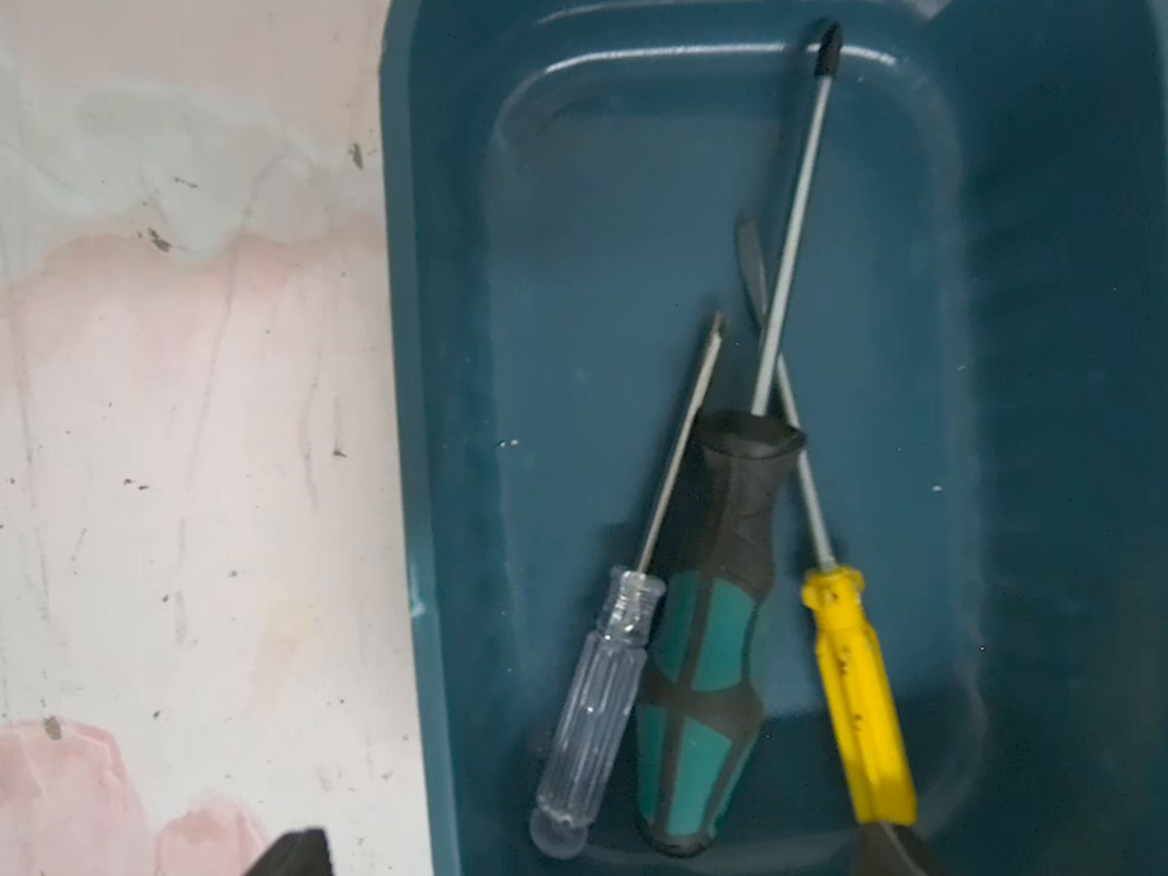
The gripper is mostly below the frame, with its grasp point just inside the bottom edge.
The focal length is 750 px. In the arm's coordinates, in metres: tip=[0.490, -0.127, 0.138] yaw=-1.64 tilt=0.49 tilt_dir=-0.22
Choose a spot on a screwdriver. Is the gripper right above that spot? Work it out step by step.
Screwdriver: pixel (610, 663)
Going straight down, the gripper lands at: (562, 648)
Gap right in the image ≈ 0.013 m
Gap up in the image ≈ -0.001 m
Image right, in the arm's axes = (cos(yaw), sin(yaw)) = (cos(-1.64), sin(-1.64)) = (-0.069, -0.998)
Image up, in the arm's axes = (-sin(yaw), cos(yaw)) = (0.998, -0.069)
Move = gap right × image right + gap up × image up = 0.013 × (-0.069, -0.998) + (-0.001) × (0.998, -0.069) = (-0.002, -0.013) m
Goal = tip + move = (0.490, -0.127) + (-0.002, -0.013) = (0.488, -0.140) m
Length of the move = √((-0.002)² + (-0.013)²) = 0.013 m
Lined up (within 0.02 m)? 0.013 < 0.02, so yes
